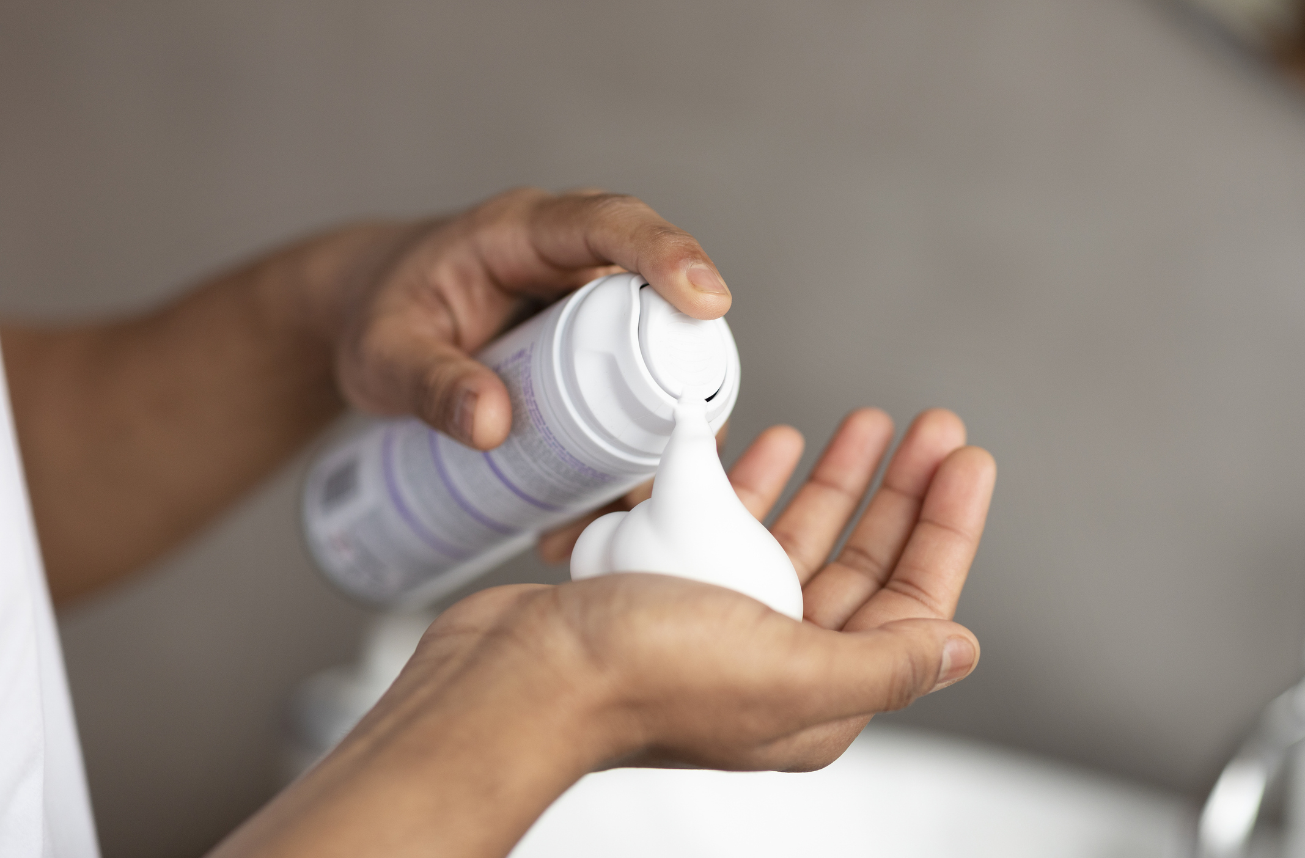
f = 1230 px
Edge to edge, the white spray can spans 5.8 centimetres.
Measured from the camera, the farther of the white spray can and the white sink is the white sink.
